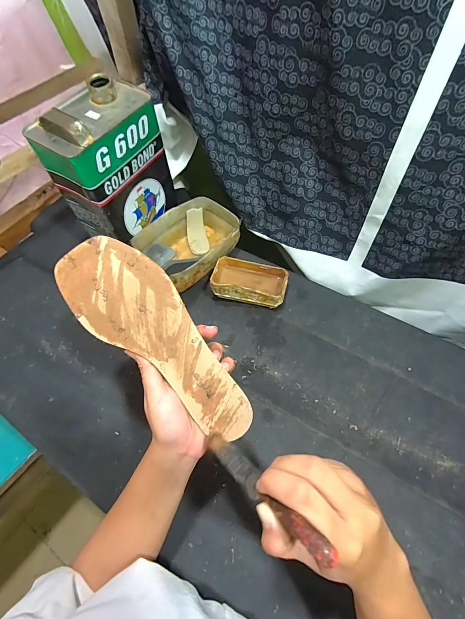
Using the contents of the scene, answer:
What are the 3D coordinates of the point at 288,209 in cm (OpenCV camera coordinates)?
(11.4, -20.3, 63.0)

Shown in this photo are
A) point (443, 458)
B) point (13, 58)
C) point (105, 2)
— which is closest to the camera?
point (443, 458)

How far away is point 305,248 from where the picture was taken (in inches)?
25.59

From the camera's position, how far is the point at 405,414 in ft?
1.530

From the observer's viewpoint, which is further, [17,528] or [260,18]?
[17,528]

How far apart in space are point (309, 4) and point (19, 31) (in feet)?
2.529

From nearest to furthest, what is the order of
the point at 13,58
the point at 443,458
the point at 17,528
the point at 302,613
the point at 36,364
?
1. the point at 302,613
2. the point at 443,458
3. the point at 36,364
4. the point at 13,58
5. the point at 17,528

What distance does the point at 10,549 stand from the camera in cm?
107.9

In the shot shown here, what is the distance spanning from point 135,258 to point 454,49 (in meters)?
0.440

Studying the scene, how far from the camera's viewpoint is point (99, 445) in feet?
1.411

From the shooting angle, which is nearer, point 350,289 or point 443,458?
point 443,458

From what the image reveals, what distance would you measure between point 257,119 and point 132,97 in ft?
0.722

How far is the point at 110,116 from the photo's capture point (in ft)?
1.461

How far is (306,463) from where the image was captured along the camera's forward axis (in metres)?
0.188

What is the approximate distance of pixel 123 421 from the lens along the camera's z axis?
1.454 feet

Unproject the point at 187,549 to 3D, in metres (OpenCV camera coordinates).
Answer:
(-0.053, 0.283, 0.365)

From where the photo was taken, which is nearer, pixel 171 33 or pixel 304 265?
pixel 171 33

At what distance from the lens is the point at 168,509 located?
297 mm

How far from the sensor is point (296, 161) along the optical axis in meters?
0.577

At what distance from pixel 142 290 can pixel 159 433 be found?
13.0 centimetres

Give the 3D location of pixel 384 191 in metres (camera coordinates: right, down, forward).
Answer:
(0.252, -0.195, 0.513)

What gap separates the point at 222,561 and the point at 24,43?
3.815ft

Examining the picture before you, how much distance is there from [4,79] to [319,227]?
88.9 centimetres
